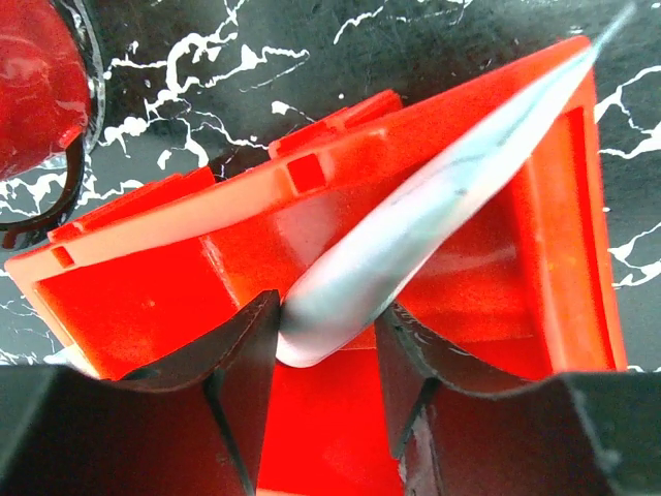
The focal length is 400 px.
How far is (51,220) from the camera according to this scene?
5.69 inches

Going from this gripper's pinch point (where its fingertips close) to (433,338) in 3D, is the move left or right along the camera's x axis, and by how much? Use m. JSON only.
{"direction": "right", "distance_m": 0.027}

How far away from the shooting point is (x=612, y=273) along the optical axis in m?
0.146

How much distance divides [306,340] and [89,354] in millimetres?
84

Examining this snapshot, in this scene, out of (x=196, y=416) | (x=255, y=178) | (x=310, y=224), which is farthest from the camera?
(x=310, y=224)

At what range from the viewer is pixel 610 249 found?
142 mm

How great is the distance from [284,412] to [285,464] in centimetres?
2.8

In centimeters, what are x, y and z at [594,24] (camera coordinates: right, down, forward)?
(7.5, -6.5, 11.4)

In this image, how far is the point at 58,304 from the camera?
5.68 inches

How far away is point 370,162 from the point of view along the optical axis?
0.091 m

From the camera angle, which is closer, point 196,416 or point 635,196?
point 196,416

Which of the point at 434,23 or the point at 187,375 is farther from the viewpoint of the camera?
the point at 434,23

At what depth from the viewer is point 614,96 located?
4.74 inches

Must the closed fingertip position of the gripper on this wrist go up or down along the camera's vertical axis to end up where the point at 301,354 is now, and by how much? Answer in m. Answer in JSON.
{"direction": "down", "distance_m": 0.018}

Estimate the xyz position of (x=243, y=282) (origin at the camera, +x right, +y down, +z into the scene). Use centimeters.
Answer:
(-4.5, 1.6, 20.6)

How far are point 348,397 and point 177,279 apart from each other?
97 millimetres

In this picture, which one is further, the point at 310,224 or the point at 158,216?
the point at 310,224

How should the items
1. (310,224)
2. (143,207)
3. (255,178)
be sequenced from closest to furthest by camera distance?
(255,178) < (143,207) < (310,224)

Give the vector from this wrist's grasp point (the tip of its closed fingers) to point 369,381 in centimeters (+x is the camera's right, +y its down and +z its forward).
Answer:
(1.8, 3.7, 2.4)

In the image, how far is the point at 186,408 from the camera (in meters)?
0.054

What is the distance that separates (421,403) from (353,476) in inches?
3.08

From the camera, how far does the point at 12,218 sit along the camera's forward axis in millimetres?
254

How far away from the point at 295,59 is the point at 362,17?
0.092 feet

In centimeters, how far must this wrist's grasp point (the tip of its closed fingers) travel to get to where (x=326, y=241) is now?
3.6

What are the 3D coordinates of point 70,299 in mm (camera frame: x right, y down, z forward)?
(-99, 18, 151)

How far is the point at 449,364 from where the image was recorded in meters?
0.082

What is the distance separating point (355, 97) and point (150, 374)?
0.115 meters
